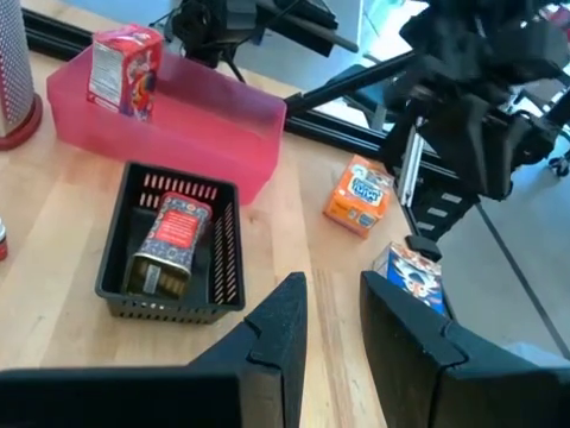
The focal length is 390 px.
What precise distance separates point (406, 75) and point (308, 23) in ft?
2.167

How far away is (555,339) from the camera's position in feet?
6.308

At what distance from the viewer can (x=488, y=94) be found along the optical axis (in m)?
0.335

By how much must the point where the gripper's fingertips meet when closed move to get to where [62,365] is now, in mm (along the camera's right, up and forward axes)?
(-174, -90, 170)

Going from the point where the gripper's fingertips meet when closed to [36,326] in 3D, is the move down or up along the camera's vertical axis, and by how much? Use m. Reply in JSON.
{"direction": "down", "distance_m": 0.064}

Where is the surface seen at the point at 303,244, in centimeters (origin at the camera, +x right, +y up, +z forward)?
(2.3, -3.7, 46.8)

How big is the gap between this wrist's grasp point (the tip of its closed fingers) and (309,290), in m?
0.318

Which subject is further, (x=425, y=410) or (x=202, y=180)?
(x=202, y=180)

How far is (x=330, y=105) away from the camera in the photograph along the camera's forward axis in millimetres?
763

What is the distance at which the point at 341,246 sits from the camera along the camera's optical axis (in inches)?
19.40

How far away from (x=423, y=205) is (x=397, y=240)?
25.3cm

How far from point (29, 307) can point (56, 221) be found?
9.0cm

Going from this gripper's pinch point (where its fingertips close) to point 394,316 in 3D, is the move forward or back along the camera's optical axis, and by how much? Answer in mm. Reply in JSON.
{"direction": "back", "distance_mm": 33}

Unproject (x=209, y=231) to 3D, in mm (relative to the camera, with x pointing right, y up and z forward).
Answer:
(-80, -18, 412)

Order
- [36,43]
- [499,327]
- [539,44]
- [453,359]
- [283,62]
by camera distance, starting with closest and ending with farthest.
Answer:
[453,359] → [539,44] → [36,43] → [499,327] → [283,62]

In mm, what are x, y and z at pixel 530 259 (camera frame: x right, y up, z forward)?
(1563, -292, 2385)

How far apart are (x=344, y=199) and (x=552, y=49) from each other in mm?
267

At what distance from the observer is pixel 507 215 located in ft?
8.850

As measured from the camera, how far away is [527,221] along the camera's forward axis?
2769 millimetres

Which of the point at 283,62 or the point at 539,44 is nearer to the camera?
the point at 539,44

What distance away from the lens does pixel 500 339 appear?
1755 millimetres

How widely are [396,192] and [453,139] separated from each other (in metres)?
0.317

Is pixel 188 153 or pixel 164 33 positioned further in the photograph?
pixel 164 33

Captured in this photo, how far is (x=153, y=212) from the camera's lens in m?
0.400

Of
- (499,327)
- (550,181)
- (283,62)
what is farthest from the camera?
(550,181)

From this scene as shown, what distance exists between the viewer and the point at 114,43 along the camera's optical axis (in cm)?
38.2

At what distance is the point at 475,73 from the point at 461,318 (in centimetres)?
167.4
